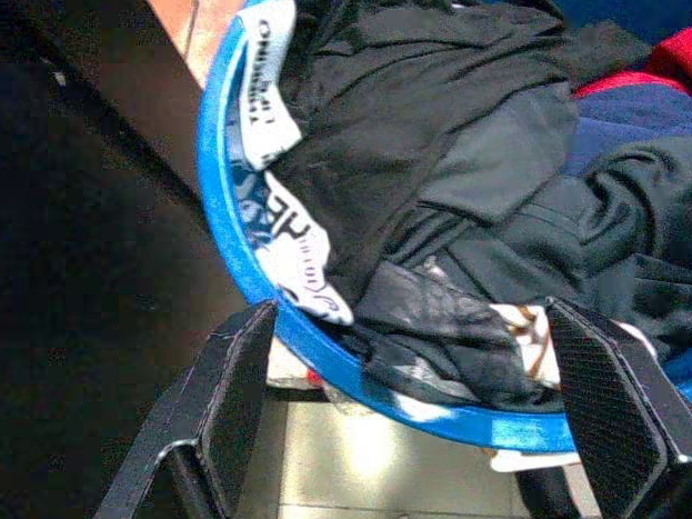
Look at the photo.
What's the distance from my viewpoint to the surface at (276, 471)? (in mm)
630 mm.
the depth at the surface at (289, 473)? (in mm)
654 mm.
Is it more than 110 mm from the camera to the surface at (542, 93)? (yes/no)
Yes.
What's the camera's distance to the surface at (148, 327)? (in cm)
29.5 cm.
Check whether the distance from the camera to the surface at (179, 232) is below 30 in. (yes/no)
Yes.
